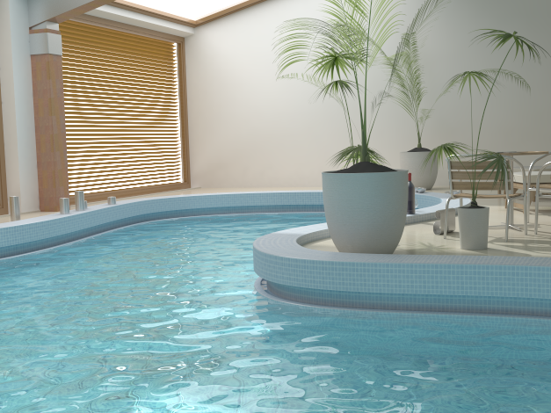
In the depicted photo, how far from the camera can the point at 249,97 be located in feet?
49.8

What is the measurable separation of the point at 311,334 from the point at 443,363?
94 centimetres

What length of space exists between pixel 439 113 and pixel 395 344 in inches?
397

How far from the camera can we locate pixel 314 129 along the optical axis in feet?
48.4

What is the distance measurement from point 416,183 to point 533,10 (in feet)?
11.8

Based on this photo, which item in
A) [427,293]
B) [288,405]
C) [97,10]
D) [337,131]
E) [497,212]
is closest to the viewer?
[288,405]

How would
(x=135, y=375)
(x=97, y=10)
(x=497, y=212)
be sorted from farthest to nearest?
1. (x=97, y=10)
2. (x=497, y=212)
3. (x=135, y=375)

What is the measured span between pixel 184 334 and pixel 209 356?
1.79ft

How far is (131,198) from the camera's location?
13339mm

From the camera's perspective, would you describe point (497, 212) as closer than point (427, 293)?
No

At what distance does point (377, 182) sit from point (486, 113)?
28.2 feet

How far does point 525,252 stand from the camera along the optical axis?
5.81 meters

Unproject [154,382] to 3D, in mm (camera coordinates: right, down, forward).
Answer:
(-588, 855, 3804)

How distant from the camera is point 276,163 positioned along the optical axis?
1510 centimetres

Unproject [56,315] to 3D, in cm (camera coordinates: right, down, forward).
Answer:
(-150, 75, 541)

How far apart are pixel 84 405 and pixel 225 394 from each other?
2.06 ft

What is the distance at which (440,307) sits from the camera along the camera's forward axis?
5.10 meters

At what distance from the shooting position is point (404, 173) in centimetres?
576

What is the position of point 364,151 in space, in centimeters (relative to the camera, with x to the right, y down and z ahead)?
(68, -42, 591)

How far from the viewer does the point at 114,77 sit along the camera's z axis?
45.0 ft

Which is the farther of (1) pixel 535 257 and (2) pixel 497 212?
(2) pixel 497 212

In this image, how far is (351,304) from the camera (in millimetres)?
5324

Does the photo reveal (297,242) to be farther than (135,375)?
Yes
